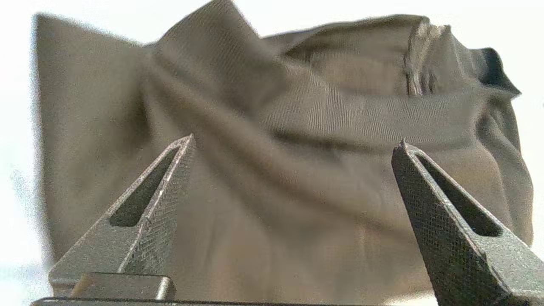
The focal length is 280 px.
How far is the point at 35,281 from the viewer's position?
204mm

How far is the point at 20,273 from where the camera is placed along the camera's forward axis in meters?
0.202

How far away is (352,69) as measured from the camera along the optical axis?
0.276 meters

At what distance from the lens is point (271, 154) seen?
217 mm

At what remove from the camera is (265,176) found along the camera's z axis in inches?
8.64
